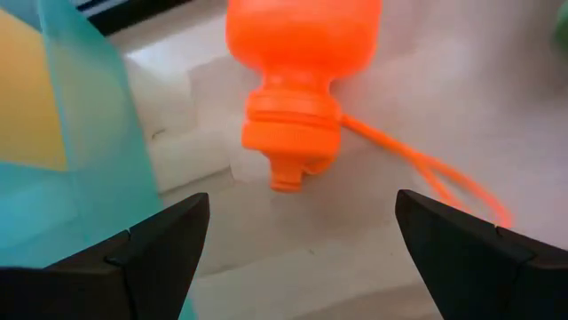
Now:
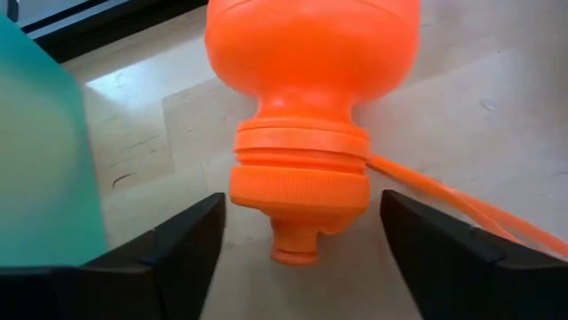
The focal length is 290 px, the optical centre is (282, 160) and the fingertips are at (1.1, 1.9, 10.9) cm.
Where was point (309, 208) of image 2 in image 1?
[294, 151]
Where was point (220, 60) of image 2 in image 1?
[236, 46]
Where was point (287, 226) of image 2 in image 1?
[281, 163]
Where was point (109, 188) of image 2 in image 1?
[150, 139]
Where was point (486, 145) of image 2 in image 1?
[440, 111]
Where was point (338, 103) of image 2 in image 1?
[319, 80]
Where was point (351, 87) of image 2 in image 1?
[328, 70]
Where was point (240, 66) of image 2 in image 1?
[251, 51]
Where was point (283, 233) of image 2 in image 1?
[278, 168]
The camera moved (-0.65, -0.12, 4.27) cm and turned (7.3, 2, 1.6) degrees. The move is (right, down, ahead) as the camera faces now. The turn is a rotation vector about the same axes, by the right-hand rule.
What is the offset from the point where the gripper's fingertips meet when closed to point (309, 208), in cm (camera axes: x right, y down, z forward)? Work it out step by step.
Same point in image 1: (294, 151)
Lens distortion: small
Corrected for the turn = (294, 151) rotated by (-7.3, -2, -1.6) degrees = (284, 188)
Disparity in x = 284 - 309 = -25 px
Pixels from centre = 284 - 282 = 2 px
Depth = (focal length * move right - pixels from centre * move ahead) / disparity = (290 * (-0.65) - 2 * 4.27) / (-25) = (-188.5 - 8.54) / (-25) = -197.04 / (-25) = 7.9 cm
Right of the camera = (x - centre x) * depth / focal length = (309 - 282) * 7.9 / 290 = 0.7 cm
Down from the camera = (y - centre y) * depth / focal length = (208 - 160) * 7.9 / 290 = 1.3 cm
Offset = (right, down, depth) - fingertips = (0.7, 1.3, 7.9) - (1.1, 1.9, 10.9) = (-0.4, -0.6, -3.0) cm
If I closed now, would that point be between the fingertips? maybe
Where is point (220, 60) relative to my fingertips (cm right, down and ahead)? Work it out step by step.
Same point in image 1: (236, 46)
Lens distortion: small
Corrected for the turn = (236, 46) rotated by (-7.3, -2, -1.6) degrees = (225, 88)
Disparity in y = 88 - 60 = 28 px
Pixels from centre = 88 - 160 = -72 px
Depth = (focal length * move down - pixels from centre * move ahead) / disparity = (290 * (-0.12) - (-72) * 4.27) / 28 = (-34.8 - (-307.44)) / 28 = 272.64 / 28 = 9.7 cm
Right of the camera = (x - centre x) * depth / focal length = (220 - 282) * 9.7 / 290 = -2.1 cm
Down from the camera = (y - centre y) * depth / focal length = (60 - 160) * 9.7 / 290 = -3.3 cm
Offset = (right, down, depth) - fingertips = (-2.1, -3.3, 9.7) - (1.1, 1.9, 10.9) = (-3.2, -5.2, -1.2) cm
If I closed now, would that point be between the fingertips? no
